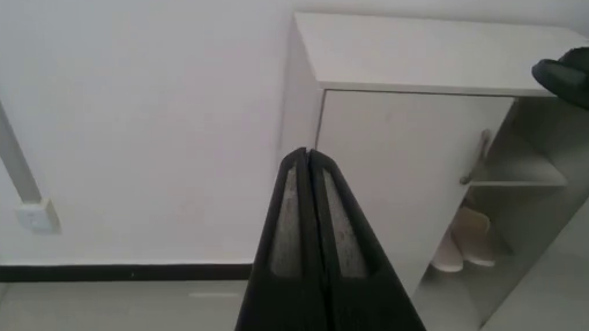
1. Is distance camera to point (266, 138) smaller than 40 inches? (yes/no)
yes
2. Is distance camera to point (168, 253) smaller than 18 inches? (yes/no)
no
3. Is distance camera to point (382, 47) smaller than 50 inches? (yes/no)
yes
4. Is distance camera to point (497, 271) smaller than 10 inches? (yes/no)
no
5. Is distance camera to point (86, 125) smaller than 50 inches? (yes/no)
yes
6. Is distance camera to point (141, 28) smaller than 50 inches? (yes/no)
yes
